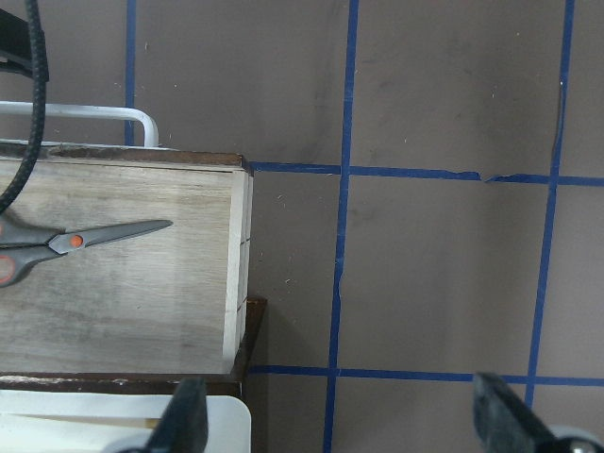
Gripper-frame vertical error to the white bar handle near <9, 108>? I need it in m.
up 0.132
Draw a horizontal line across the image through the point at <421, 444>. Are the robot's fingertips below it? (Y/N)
N
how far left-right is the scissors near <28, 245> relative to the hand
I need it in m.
left 0.249
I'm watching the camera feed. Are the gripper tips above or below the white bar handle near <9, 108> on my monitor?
below
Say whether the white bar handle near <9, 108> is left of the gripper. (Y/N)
Y
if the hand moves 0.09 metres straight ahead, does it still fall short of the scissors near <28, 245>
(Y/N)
Y
